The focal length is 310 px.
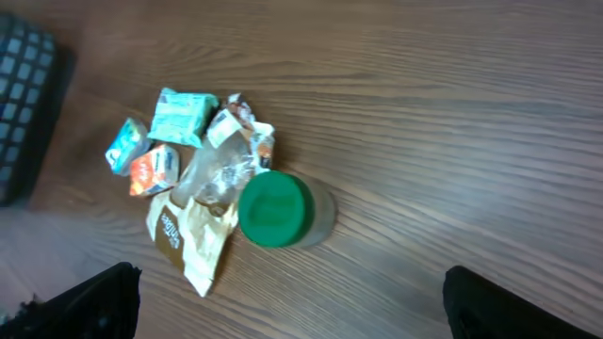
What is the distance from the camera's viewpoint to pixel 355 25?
13.73 inches

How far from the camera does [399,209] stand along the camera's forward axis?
0.29 meters

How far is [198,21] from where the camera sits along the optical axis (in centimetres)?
46.7

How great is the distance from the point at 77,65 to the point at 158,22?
0.22m

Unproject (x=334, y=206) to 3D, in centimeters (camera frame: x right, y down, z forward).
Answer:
(3.8, 4.0, 32.0)

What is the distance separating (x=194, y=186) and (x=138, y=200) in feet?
0.49

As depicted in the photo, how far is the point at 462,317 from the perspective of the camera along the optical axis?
0.280 feet

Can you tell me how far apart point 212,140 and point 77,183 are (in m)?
0.34

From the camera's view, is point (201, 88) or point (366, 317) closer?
point (366, 317)

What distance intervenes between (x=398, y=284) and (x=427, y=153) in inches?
4.98

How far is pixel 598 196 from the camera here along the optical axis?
0.23 m

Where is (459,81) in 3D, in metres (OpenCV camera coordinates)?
(0.154, -0.083, 0.291)

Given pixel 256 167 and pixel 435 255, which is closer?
pixel 435 255

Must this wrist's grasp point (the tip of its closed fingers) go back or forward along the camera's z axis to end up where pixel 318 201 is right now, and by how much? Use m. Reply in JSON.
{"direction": "forward", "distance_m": 0.191}

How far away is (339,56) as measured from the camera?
1.151ft

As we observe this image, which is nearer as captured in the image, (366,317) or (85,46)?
(366,317)

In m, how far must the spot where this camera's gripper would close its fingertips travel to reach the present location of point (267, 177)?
0.18

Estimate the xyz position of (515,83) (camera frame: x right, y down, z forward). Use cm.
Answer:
(19.4, -7.6, 27.1)

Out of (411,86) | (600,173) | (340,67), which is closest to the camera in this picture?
(600,173)

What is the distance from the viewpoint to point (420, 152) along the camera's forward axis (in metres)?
0.29

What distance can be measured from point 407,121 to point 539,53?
4.86 inches

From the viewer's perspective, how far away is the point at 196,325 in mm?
371

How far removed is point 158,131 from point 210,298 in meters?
0.23

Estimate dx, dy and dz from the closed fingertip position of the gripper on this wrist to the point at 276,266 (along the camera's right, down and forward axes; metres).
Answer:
(-0.025, 0.075, 0.245)

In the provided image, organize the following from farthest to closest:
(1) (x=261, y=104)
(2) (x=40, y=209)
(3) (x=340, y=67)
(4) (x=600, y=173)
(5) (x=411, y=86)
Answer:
(2) (x=40, y=209) > (1) (x=261, y=104) > (3) (x=340, y=67) > (5) (x=411, y=86) > (4) (x=600, y=173)

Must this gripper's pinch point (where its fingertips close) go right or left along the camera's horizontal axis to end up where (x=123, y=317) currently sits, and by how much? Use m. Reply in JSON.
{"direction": "left", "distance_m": 0.050}

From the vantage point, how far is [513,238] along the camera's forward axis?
25.2cm
